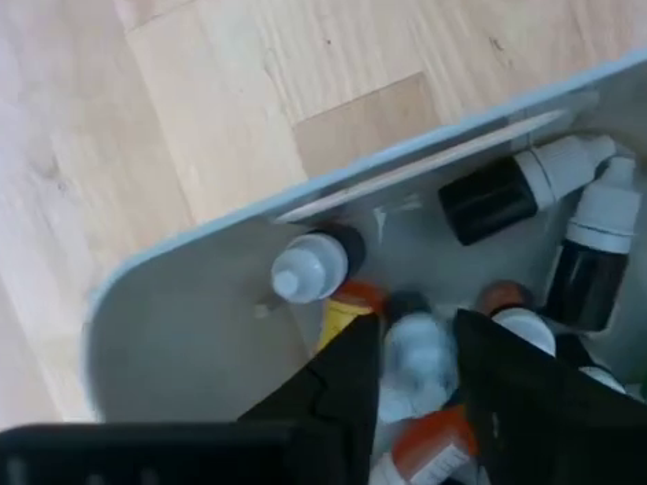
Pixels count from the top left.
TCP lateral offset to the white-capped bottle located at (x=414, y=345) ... left by 0.1 cm
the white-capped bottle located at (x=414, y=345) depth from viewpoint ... 9.9 cm
